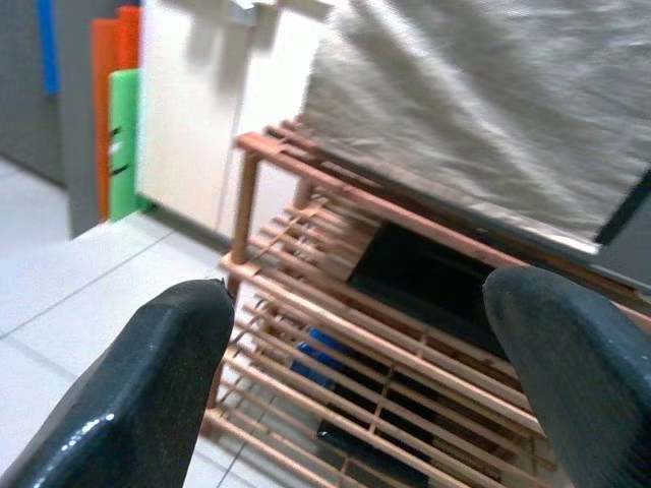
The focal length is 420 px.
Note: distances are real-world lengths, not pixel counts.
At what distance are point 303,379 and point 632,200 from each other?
48.9 cm

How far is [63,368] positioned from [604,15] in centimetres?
96.9

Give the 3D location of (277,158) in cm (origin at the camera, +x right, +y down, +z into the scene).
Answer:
(-5.6, -9.4, 44.8)

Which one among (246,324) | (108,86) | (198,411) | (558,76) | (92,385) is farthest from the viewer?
(108,86)

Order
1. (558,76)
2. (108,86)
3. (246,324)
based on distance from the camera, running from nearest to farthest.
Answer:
1. (558,76)
2. (246,324)
3. (108,86)

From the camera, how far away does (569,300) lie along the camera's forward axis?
7.4cm

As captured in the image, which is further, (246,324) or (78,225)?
(78,225)

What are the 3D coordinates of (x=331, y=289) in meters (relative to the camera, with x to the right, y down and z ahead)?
(0.003, 0.063, 0.584)

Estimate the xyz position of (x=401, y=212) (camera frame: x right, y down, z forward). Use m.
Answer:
(0.073, -0.032, 0.419)

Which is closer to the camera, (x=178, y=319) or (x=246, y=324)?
(x=178, y=319)

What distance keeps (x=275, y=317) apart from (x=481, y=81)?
0.486 metres

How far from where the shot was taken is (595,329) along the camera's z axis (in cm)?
6.7

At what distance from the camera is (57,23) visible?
825 millimetres

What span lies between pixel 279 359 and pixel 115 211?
75.6cm

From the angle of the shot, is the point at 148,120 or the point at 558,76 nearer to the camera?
the point at 558,76

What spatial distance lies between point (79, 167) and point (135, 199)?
22.2cm

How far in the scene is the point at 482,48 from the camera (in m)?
0.335

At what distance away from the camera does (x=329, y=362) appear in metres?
0.694

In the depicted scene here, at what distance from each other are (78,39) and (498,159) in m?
0.915

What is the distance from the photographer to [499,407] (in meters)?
0.475

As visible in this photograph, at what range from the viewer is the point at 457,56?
34.5 centimetres

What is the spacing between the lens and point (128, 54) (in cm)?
97.0

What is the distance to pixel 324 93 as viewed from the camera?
15.95 inches
